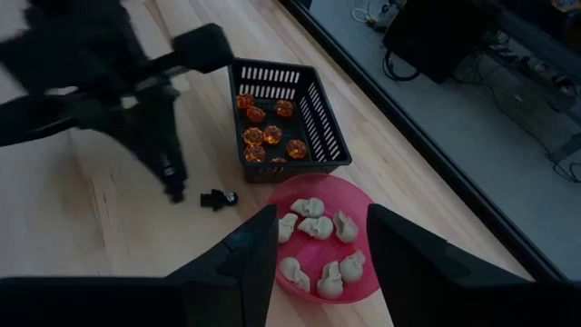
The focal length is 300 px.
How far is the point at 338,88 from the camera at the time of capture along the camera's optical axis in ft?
1.491

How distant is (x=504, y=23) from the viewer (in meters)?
2.099

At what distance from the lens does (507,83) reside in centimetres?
257.6

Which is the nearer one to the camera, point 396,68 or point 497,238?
point 497,238

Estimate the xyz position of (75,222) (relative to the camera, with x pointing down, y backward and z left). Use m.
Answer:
(0.047, -0.241, 0.180)

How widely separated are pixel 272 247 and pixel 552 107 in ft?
11.036

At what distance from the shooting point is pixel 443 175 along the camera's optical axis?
396 mm

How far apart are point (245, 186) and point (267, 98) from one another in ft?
0.460

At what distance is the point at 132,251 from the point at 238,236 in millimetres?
208

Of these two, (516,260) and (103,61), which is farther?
(516,260)

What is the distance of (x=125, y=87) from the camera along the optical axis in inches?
8.64

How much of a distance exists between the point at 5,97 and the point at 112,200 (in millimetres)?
163

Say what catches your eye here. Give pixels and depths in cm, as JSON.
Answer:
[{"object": "round pink bowl", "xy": [364, 282], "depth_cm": 25.9}]

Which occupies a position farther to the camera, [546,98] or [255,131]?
[546,98]

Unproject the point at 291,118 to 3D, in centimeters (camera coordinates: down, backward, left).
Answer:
(-6.1, -38.5, 0.2)

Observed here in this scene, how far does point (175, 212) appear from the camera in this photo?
0.270 m

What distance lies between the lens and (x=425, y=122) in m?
1.875

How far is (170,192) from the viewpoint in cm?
25.6
